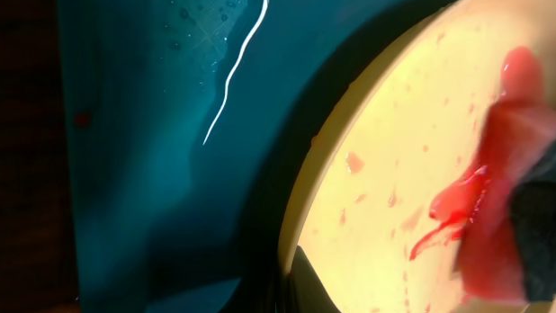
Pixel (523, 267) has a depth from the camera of 5 inches.
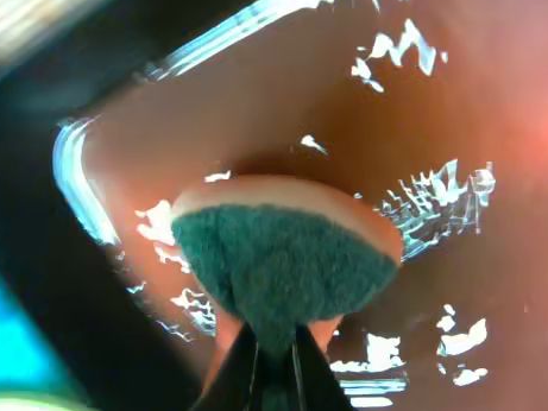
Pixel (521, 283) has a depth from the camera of 5 inches.
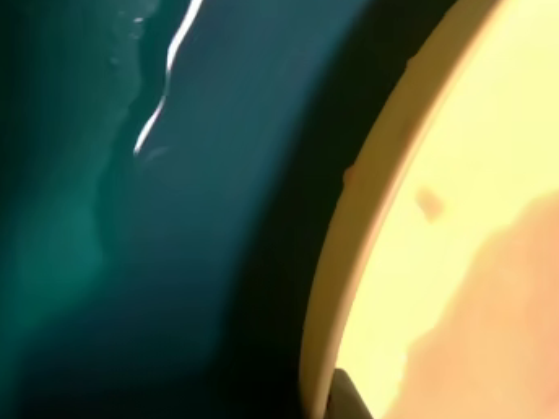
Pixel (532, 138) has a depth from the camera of 4 inches.
